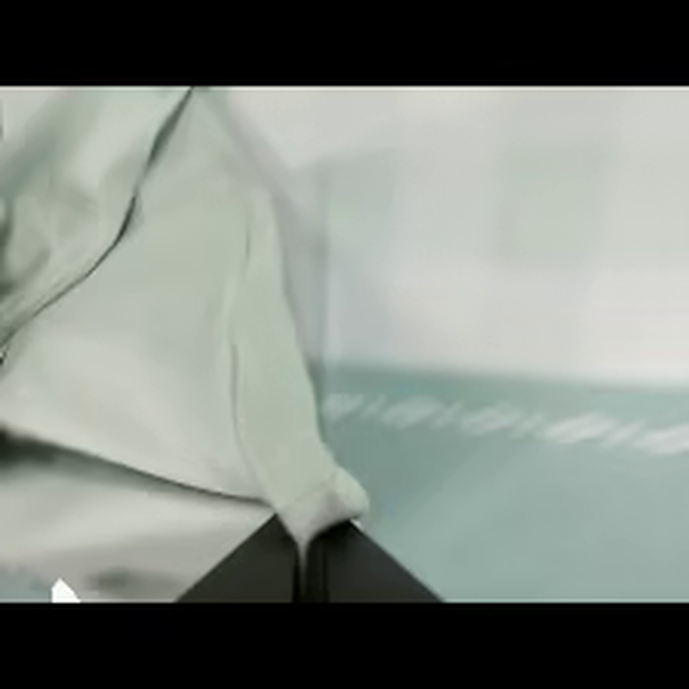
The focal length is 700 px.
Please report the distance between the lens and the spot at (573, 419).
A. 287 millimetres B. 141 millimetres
A.
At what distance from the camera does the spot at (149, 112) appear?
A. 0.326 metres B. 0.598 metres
A.
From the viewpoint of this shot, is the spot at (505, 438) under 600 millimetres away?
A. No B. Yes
B.
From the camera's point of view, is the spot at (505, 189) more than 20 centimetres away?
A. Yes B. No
A.
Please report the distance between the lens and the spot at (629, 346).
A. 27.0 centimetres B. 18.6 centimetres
A.
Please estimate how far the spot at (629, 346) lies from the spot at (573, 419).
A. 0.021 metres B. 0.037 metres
B.
